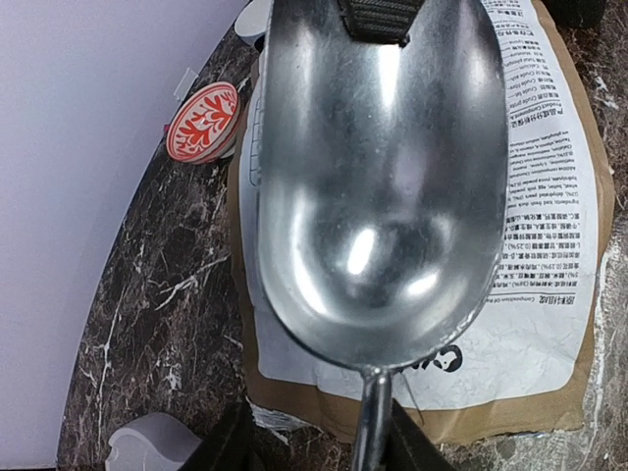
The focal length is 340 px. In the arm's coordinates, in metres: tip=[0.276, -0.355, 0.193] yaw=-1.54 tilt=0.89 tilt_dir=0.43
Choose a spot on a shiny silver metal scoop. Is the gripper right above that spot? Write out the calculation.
Shiny silver metal scoop: at (383, 193)
Where the gripper would land: (411, 379)
Error right in the image ~ 0.030 m (measured in the arm's xy plane; from this camera angle, the point appears left of the landing spot)
Error up in the image ~ 0.059 m
Image right, in the arm's axes = (cos(yaw), sin(yaw)) = (cos(-1.54), sin(-1.54)) = (0.031, -1.000)
Image up, in the arm's axes = (-sin(yaw), cos(yaw)) = (1.000, 0.031)
Move = error right * image right + error up * image up = 0.030 * (0.031, -1.000) + 0.059 * (1.000, 0.031) = (0.060, -0.028) m
Target = tip + move = (0.276, -0.355) + (0.060, -0.028) = (0.336, -0.383) m
Distance to move = sqrt(0.060**2 + (-0.028)**2) = 0.066 m
Lined up (within 0.02 m)? 0.066 >= 0.02, so no
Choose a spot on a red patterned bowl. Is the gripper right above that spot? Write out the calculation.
Red patterned bowl: at (203, 123)
Where the gripper would land: (411, 379)
Error right in the image ~ -0.228 m
Error up in the image ~ 0.318 m
Image right, in the arm's axes = (cos(yaw), sin(yaw)) = (cos(-1.54), sin(-1.54)) = (0.031, -1.000)
Image up, in the arm's axes = (-sin(yaw), cos(yaw)) = (1.000, 0.031)
Move = error right * image right + error up * image up = -0.228 * (0.031, -1.000) + 0.318 * (1.000, 0.031) = (0.311, 0.238) m
Target = tip + move = (0.276, -0.355) + (0.311, 0.238) = (0.587, -0.117) m
Distance to move = sqrt(0.311**2 + 0.238**2) = 0.392 m
Lined up (within 0.02 m)? 0.392 >= 0.02, so no
